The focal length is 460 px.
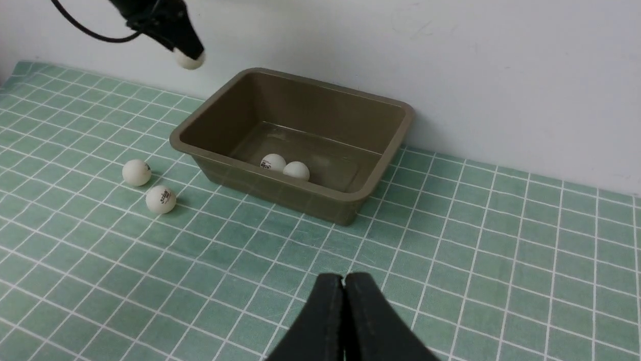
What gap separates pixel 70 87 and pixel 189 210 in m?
0.46

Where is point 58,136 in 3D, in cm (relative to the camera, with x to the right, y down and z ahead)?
(-45.8, -7.7, 82.6)

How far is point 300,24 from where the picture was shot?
70.1 centimetres

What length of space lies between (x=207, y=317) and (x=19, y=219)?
349 mm

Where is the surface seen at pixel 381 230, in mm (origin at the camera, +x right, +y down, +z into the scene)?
(85, 70, 641)

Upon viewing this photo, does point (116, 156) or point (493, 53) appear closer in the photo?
point (493, 53)

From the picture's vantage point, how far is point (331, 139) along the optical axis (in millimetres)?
789

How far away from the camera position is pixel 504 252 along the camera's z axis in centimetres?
60.3

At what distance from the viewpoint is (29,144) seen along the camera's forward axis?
81.5 centimetres

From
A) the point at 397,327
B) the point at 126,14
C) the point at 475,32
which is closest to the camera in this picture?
the point at 397,327

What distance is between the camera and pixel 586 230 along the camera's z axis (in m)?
0.62

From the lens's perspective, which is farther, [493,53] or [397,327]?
[493,53]

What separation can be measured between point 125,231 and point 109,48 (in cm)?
43.2

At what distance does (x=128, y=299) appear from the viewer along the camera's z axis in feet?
1.91

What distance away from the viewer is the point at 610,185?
2.205 ft

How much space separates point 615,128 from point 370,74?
0.34 meters

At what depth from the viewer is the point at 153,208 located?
26.16 inches

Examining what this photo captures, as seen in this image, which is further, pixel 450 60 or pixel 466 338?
pixel 450 60

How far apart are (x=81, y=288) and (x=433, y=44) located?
1.846 feet

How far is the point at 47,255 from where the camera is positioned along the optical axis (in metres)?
0.64

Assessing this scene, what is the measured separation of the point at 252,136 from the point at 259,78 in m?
0.10

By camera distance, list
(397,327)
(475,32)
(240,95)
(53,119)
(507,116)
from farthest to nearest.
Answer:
(53,119)
(240,95)
(507,116)
(475,32)
(397,327)

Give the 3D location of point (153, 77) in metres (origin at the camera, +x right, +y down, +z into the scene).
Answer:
(-0.325, -0.199, 0.915)
